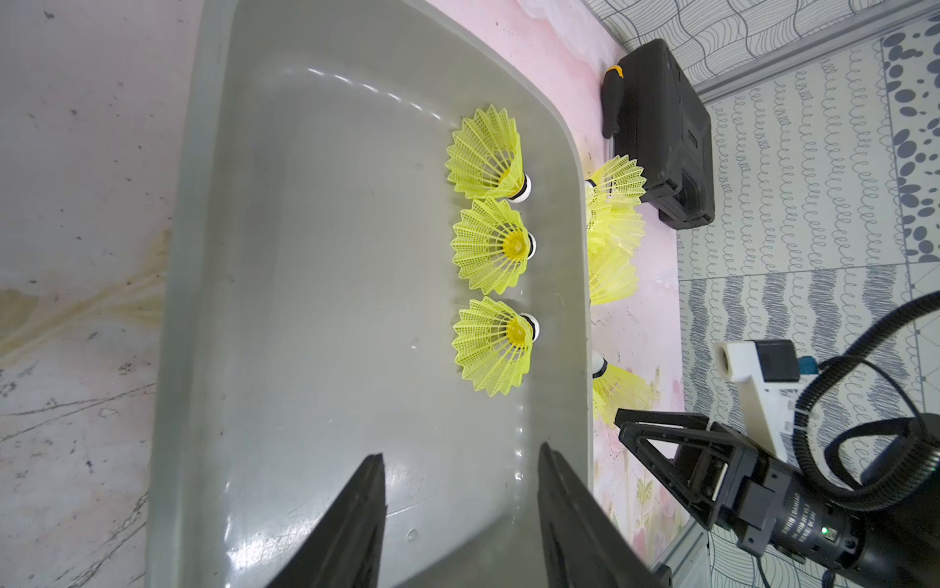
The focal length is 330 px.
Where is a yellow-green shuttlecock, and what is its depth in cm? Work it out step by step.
Position in the image: (484, 164)
Edge pixels: (447, 167), (520, 149)
Size in pixels = sqrt((520 - 447)^2 + (167 - 149)^2) = 75 px
Physical size: about 5.8 cm
Distance = focal length * physical size / size in pixels = 330 * 5.8 / 75 = 25.5 cm
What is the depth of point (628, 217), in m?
0.363
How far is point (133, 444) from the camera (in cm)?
13.9
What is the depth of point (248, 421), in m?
0.164
